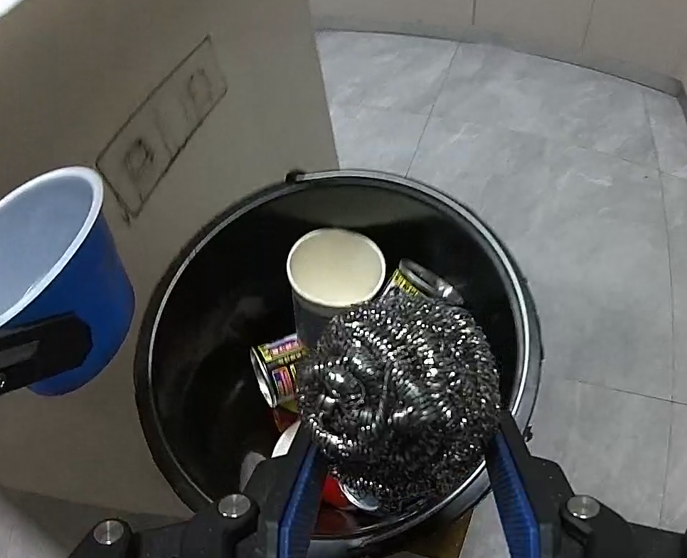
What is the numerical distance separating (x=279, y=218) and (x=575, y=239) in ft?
3.158

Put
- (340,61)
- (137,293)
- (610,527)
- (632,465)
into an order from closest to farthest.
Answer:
1. (610,527)
2. (137,293)
3. (632,465)
4. (340,61)

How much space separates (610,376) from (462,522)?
0.661m

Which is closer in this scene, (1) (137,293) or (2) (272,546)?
(2) (272,546)

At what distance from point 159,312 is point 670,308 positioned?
113.0 centimetres

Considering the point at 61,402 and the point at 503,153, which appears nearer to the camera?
the point at 61,402

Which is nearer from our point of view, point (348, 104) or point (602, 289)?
point (602, 289)

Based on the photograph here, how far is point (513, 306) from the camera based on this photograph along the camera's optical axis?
22.9 centimetres

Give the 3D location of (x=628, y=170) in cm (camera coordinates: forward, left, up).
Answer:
(112.5, -87.3, 36.1)

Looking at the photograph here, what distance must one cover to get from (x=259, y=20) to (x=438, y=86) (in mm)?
1108

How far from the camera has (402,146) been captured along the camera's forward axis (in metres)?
1.273

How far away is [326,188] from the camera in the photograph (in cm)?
30.2

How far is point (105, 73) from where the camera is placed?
0.284 meters

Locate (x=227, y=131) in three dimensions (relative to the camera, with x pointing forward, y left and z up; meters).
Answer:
(0.482, 0.140, 0.173)

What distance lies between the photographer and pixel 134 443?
41.4 centimetres

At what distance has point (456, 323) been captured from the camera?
100 mm

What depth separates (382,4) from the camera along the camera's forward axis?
1.541 m

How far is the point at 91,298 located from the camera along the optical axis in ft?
0.435

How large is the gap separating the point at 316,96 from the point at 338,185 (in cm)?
44.8

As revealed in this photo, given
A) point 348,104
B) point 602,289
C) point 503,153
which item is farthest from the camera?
point 348,104

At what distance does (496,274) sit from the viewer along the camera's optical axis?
0.807 feet

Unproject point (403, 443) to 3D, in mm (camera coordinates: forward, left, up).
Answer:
(84, -12, -34)

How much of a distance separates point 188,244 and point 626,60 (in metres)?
1.772
